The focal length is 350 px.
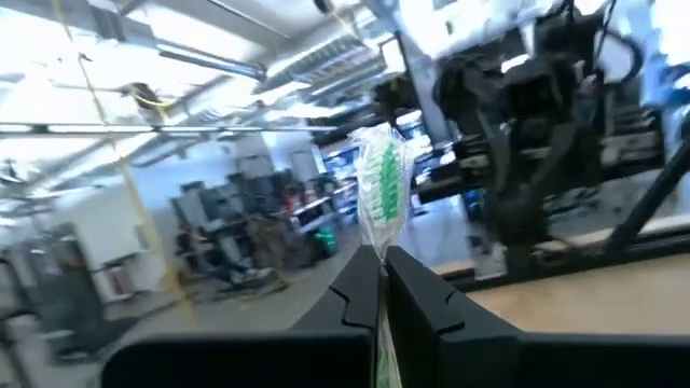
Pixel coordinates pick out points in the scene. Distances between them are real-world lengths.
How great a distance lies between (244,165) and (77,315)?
262.8cm

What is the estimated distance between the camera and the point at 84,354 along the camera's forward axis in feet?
8.782

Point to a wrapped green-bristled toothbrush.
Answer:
(380, 199)

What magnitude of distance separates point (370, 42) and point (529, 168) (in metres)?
4.749

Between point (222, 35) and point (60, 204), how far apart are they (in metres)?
2.688

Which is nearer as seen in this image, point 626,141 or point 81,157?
point 626,141

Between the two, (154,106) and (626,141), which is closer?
(626,141)

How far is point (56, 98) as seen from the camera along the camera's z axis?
11.686 ft

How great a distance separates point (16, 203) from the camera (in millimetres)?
3728

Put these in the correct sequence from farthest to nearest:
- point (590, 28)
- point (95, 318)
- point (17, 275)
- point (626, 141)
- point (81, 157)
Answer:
point (81, 157)
point (95, 318)
point (17, 275)
point (590, 28)
point (626, 141)

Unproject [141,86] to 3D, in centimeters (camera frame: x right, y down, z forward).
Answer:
(-242.5, -130.4, 407.7)

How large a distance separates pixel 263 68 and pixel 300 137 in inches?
44.27

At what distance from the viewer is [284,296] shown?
3878 mm

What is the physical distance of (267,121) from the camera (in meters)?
5.119

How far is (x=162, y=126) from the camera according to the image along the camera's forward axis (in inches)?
176.31

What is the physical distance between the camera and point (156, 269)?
4250mm

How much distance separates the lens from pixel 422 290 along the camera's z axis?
0.075 meters

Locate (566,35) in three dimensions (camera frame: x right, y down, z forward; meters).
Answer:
(0.219, -0.163, 0.347)
